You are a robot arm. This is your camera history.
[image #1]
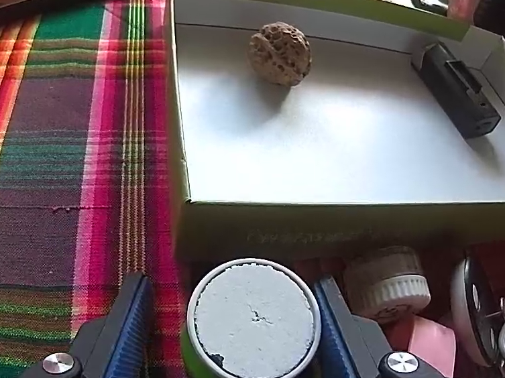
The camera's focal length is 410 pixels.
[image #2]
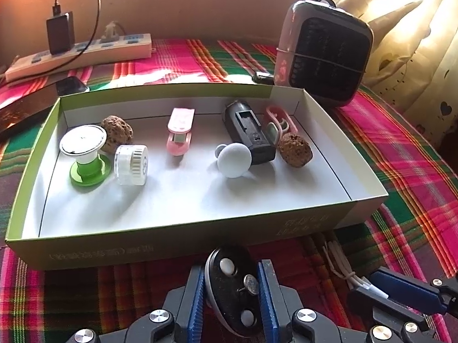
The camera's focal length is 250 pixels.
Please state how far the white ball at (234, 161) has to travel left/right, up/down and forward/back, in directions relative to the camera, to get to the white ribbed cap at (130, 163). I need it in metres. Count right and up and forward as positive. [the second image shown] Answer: [-0.065, -0.004, -0.027]
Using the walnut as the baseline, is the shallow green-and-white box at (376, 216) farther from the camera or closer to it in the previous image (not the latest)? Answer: closer
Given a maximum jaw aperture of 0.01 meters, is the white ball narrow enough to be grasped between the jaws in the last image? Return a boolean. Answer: false
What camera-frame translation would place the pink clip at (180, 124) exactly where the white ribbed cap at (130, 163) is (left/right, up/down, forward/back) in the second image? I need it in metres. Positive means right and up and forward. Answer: [-0.025, -0.033, -0.030]
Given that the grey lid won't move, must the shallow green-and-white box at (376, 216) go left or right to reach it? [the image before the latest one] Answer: left
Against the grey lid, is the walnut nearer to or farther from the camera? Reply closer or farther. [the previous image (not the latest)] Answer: farther
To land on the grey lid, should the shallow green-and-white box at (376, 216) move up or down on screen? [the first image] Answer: down
